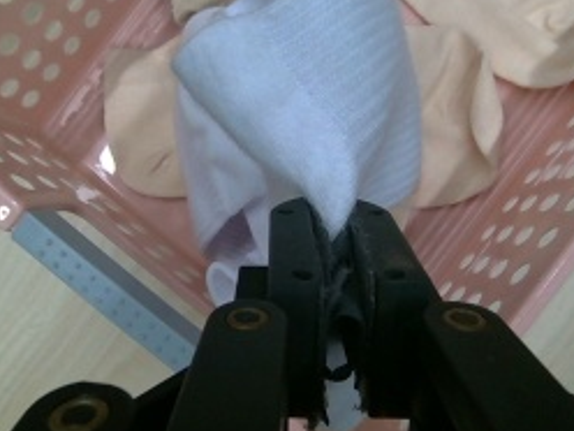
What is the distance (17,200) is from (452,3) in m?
0.201

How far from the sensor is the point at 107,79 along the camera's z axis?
0.232m

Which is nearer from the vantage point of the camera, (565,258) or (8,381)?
(565,258)

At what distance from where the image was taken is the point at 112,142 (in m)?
0.234

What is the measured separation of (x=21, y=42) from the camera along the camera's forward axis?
0.647ft

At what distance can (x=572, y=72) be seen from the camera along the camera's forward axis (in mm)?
219

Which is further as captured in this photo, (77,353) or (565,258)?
(77,353)

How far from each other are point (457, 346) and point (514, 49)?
202mm

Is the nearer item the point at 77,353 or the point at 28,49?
the point at 28,49

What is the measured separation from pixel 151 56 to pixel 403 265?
0.619ft

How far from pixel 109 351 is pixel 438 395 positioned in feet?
0.668

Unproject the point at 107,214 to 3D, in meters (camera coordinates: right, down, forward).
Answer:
(-0.073, 0.000, 0.205)

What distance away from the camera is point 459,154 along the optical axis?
0.227 meters

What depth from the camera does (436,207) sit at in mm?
233

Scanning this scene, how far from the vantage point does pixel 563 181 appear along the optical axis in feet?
0.600

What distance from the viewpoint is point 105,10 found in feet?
0.735

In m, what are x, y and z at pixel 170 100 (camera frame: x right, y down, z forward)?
(-0.054, -0.053, 0.234)

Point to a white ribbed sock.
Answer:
(302,89)
